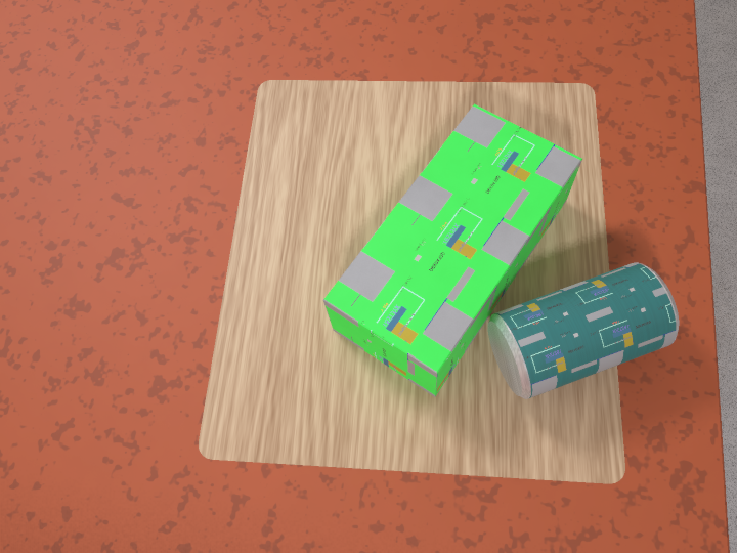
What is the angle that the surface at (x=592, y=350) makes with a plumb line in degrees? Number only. 47
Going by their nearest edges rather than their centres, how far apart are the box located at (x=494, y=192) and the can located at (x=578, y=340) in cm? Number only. 0.5
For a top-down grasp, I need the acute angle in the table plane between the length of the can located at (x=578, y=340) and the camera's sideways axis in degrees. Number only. 20
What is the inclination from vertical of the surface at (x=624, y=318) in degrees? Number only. 70
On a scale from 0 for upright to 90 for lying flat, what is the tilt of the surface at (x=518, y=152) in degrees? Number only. 90
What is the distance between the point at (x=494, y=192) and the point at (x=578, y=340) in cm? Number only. 12.8
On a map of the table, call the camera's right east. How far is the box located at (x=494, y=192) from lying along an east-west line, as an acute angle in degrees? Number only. 55
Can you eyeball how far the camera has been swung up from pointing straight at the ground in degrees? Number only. 24
